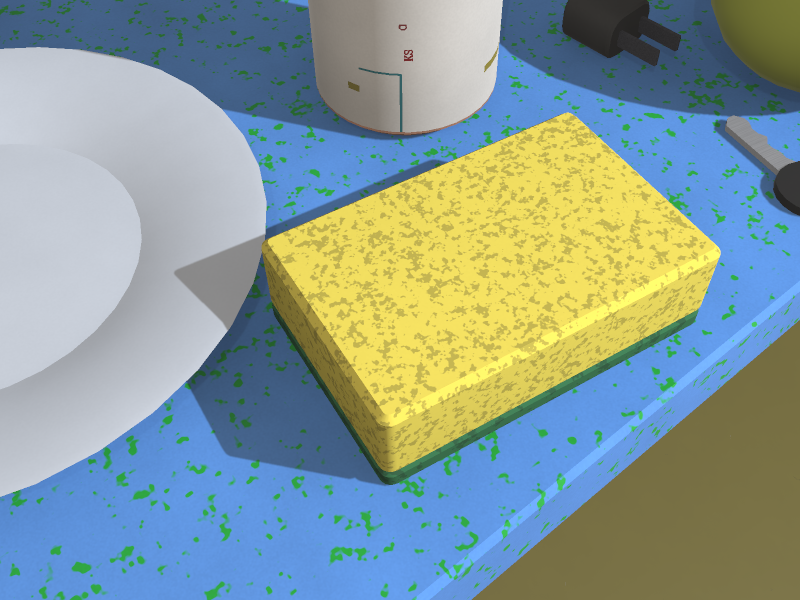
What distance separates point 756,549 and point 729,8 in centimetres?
101.4

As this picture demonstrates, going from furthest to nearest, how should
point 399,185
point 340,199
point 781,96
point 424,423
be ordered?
1. point 781,96
2. point 340,199
3. point 399,185
4. point 424,423

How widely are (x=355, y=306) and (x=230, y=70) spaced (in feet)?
0.50

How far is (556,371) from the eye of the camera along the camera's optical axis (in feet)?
0.80

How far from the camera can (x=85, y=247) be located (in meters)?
0.29

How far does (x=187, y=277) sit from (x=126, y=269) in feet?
0.08

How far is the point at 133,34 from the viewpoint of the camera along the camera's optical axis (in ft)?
1.20

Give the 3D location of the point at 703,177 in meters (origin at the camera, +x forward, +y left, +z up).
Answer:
(0.312, -0.102, 0.041)

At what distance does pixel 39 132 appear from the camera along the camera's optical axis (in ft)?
1.05

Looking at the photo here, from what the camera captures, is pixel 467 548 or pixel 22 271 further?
pixel 22 271

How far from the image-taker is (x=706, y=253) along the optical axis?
24.8cm

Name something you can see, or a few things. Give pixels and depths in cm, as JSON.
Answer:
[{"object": "sponge", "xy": [483, 290], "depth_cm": 24.1}]

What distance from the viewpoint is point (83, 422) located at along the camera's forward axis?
0.787 feet

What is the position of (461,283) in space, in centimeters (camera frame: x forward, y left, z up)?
(24.2, -1.6, 0.4)

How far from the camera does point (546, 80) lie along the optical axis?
34.5 cm

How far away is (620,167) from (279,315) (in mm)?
108

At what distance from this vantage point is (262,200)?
0.942ft
